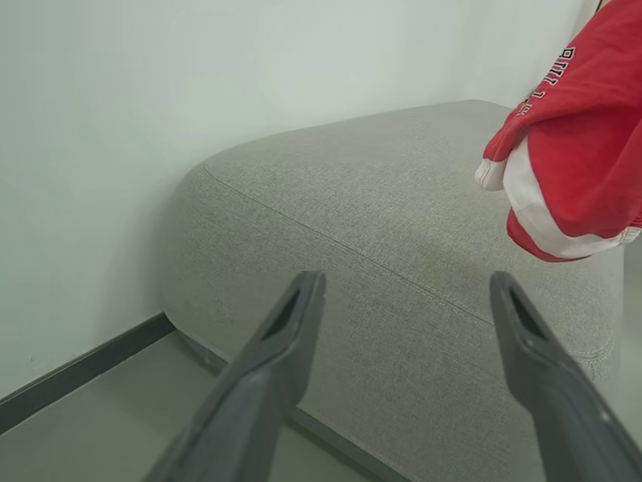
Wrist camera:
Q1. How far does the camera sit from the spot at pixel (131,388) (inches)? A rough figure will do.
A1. Depth: 24 in.

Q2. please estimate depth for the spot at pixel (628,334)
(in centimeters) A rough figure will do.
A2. Estimated at 88 cm.

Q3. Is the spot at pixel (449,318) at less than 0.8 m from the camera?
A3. Yes.

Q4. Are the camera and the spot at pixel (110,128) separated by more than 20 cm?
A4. Yes.

